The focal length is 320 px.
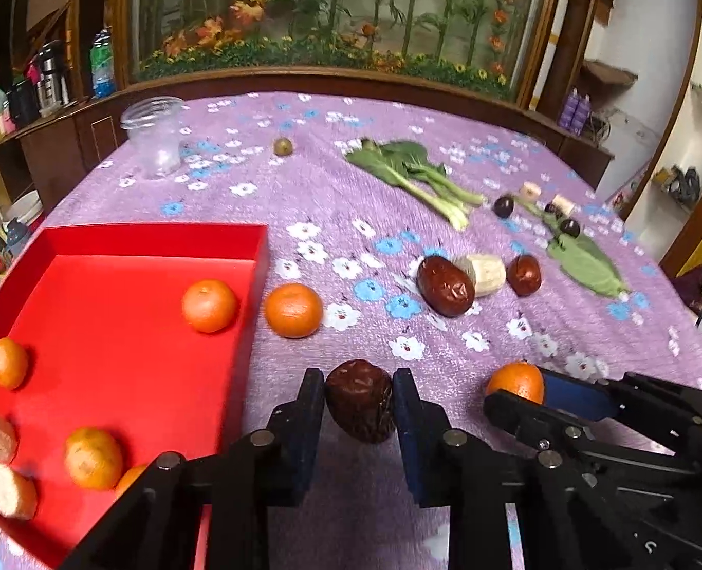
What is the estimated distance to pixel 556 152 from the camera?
1173 millimetres

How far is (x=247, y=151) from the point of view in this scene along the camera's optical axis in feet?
1.184

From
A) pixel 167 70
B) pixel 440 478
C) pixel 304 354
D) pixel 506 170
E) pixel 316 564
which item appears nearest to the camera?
pixel 440 478

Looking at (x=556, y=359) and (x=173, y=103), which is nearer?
(x=556, y=359)

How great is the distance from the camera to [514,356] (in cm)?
19.4

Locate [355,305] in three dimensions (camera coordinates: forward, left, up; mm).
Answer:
(210, -3, -13)

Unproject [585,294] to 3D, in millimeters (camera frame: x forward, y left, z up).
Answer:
(253, -234, -8)

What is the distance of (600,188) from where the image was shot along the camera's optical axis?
1.277m

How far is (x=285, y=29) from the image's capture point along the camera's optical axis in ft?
3.043

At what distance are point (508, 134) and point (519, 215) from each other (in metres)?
0.393

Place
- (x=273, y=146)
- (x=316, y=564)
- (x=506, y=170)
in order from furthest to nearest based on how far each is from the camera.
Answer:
(x=506, y=170) > (x=273, y=146) > (x=316, y=564)

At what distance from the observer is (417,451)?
7.4 cm

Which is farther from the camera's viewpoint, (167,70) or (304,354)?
(167,70)

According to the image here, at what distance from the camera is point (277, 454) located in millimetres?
74

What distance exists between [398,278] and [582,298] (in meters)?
0.192

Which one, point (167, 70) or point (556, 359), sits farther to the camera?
point (167, 70)

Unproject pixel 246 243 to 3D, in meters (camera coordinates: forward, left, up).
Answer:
(0.212, 0.073, 0.029)

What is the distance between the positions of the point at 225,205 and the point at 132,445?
8.72 inches

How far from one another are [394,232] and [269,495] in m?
0.235

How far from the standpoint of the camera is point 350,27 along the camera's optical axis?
953mm

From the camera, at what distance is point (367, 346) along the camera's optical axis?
18.8cm

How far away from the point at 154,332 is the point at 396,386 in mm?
155

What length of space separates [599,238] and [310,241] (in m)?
0.399
